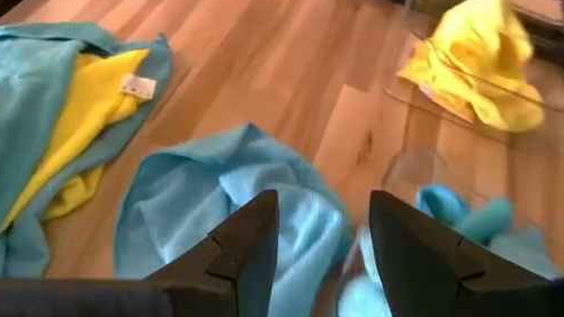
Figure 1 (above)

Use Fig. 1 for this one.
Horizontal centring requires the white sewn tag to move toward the right.
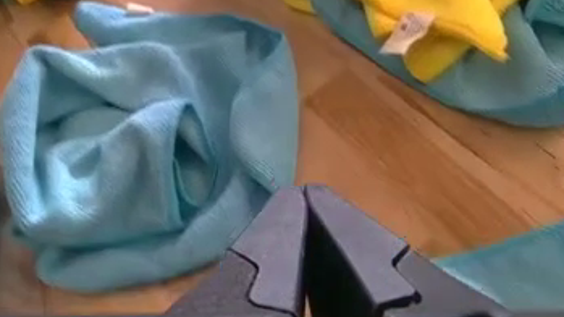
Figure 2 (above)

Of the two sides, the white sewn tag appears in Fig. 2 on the right.
